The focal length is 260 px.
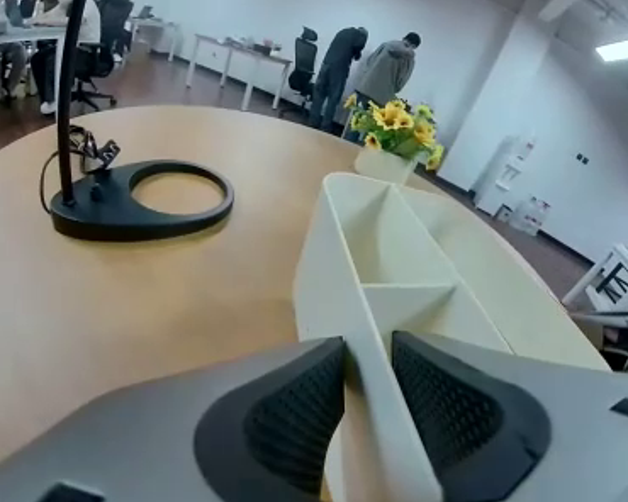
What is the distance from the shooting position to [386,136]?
423 mm

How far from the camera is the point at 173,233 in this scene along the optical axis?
225 millimetres

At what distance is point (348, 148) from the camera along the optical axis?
60.7 centimetres

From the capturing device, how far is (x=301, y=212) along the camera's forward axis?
1.046ft

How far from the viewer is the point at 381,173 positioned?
46.8 centimetres

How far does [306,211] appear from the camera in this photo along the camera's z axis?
324 mm

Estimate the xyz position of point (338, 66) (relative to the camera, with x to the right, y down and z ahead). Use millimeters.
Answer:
(162, -1726, 2035)

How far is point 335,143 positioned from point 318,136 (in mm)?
47

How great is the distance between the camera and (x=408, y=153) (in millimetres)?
427

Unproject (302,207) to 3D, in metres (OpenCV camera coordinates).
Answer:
(-0.015, -0.055, 0.328)

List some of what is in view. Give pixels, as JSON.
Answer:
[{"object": "box", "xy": [391, 231]}]

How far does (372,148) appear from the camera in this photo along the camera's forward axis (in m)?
0.451
